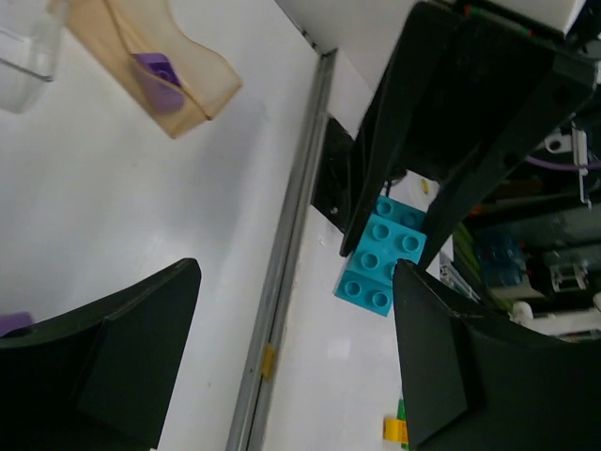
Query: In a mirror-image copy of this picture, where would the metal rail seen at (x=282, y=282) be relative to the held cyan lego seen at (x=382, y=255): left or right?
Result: right
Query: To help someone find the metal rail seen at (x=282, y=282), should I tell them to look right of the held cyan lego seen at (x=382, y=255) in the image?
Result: no
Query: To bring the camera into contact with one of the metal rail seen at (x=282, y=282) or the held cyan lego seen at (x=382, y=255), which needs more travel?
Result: the metal rail
